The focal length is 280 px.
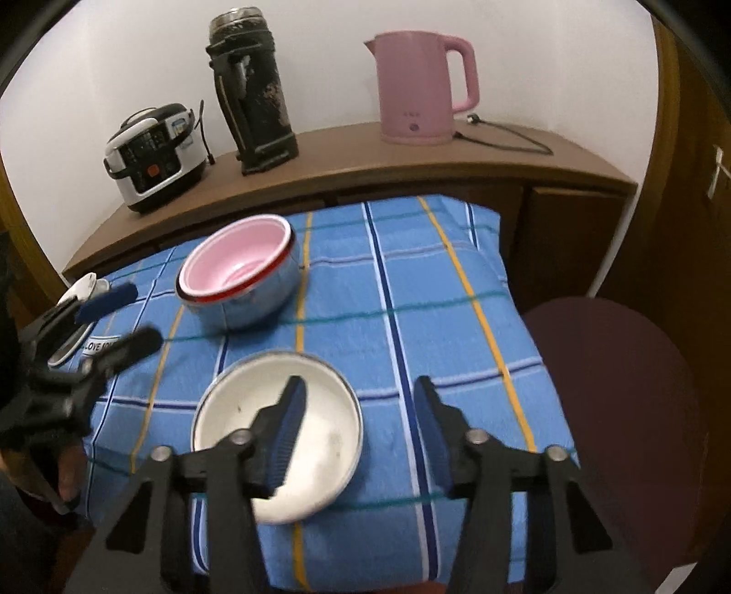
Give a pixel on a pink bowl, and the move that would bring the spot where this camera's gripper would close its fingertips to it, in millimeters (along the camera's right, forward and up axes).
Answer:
[235, 265], offset (-135, 156, 88)

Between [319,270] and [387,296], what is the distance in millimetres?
83

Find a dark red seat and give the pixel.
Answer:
[612,389]

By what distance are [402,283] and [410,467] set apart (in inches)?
6.62

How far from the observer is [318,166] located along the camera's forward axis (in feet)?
1.32

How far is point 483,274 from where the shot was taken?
260mm

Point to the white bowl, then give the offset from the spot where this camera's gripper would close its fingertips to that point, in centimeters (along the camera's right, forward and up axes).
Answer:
(326, 434), offset (-2.0, 3.1, -3.9)

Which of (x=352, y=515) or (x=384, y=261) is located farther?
(x=384, y=261)

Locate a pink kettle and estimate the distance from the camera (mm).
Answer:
(423, 87), 356 mm

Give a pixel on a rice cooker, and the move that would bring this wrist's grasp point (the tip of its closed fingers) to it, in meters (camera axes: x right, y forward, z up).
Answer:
(153, 156), offset (-0.388, 0.233, 0.333)

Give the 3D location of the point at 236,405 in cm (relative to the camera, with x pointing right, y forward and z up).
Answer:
(-8.2, 16.9, -6.3)

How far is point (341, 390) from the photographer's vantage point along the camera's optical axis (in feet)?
0.51

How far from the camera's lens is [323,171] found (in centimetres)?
38.3

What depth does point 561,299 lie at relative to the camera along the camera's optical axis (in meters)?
0.40

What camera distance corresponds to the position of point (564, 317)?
370mm

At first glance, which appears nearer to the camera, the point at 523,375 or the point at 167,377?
the point at 523,375

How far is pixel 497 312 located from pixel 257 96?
474mm

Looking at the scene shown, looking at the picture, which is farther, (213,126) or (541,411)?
(213,126)

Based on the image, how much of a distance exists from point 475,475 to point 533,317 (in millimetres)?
406

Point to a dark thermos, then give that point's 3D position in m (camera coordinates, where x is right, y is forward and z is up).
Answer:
(251, 92), at (-0.173, 0.329, 0.362)

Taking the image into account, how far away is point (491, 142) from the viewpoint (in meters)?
0.44

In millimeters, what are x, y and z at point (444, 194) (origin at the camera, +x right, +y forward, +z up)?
(140, 406, 189)

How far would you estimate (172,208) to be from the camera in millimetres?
415
